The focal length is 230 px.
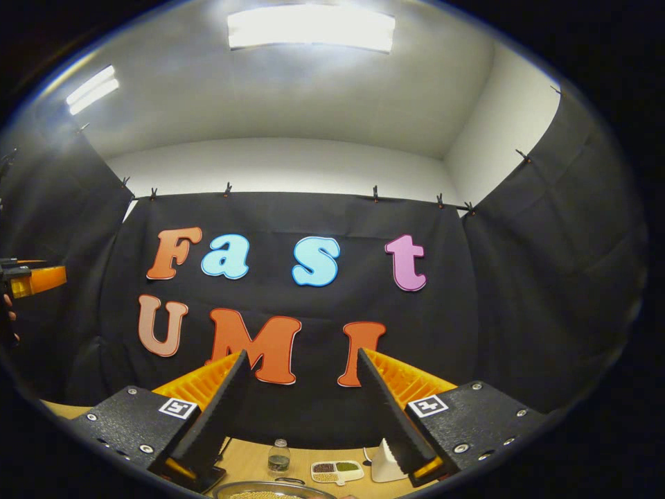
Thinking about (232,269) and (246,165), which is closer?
(232,269)

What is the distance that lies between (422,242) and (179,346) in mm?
1142

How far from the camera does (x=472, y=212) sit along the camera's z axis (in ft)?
3.669

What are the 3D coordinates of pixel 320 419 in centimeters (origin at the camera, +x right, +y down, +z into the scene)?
(-1.1, 69.8, 61.4)

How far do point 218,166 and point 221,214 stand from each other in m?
1.350

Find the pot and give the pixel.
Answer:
[271, 491]

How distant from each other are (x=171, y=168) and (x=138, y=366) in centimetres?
218.3

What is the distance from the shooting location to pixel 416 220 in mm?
1048

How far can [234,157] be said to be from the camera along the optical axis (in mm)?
2030

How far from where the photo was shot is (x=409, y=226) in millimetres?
1027

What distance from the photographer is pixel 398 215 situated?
1049 mm

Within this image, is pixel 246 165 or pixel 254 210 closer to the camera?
pixel 254 210

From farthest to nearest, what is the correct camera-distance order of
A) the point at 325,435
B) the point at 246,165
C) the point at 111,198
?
the point at 246,165 > the point at 111,198 > the point at 325,435

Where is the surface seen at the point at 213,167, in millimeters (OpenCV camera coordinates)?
(-1134, -968, 1916)

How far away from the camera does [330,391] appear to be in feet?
2.214

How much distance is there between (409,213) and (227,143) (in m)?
2.176

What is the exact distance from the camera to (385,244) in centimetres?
96.9

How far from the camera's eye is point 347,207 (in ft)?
3.458
